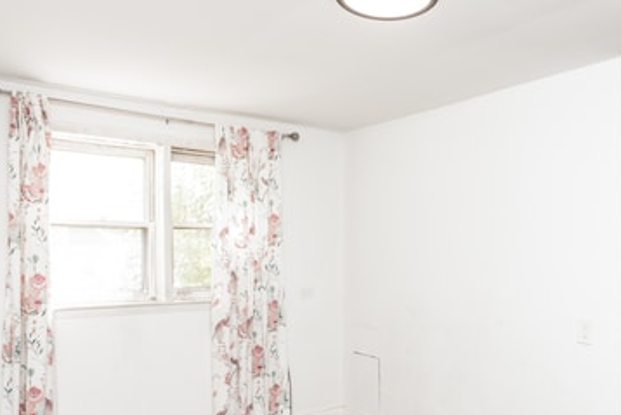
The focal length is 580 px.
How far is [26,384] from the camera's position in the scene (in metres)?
3.44

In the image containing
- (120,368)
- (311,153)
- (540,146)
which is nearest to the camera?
(540,146)

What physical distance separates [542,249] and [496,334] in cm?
61

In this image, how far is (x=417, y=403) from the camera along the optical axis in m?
3.94

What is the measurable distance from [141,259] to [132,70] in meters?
1.36

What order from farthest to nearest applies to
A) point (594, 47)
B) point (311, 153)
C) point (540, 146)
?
1. point (311, 153)
2. point (540, 146)
3. point (594, 47)

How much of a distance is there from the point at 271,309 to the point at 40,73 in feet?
6.91

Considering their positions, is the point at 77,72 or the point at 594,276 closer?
the point at 594,276

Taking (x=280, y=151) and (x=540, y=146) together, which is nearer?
(x=540, y=146)

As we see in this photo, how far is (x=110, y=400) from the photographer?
3.78m

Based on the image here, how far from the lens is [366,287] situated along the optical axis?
178 inches

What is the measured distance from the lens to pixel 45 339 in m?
3.50

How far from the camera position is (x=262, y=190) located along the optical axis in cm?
434

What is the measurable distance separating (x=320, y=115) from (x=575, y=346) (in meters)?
2.33

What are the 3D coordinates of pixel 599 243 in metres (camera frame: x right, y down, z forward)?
(1.47, 0.18, 2.82)

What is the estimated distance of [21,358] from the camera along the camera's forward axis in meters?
3.45

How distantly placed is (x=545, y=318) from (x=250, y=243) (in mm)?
2132

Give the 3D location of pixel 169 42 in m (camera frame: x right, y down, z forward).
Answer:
(-0.64, -0.75, 2.84)

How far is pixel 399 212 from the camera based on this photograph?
421cm

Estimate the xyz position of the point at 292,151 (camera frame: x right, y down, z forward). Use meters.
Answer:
(-0.13, -0.42, 4.61)

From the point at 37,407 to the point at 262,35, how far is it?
8.19 ft

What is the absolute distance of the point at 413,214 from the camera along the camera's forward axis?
408cm

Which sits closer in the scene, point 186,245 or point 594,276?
point 594,276
